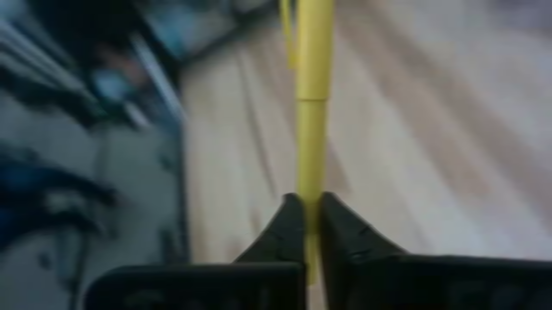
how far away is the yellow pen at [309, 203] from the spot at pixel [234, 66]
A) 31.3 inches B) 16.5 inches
B
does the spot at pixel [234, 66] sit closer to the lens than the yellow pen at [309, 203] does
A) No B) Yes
A
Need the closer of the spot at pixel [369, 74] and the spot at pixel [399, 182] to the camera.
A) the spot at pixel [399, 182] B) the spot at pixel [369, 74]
A
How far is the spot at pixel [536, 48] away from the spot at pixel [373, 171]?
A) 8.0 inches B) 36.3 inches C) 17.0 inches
A
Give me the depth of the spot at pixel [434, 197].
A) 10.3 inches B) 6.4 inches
A
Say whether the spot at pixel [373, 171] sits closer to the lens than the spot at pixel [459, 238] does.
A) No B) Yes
A
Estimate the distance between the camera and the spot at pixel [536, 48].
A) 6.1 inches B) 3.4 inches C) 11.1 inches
C
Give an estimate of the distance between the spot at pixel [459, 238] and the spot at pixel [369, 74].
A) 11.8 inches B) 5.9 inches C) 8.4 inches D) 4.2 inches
C
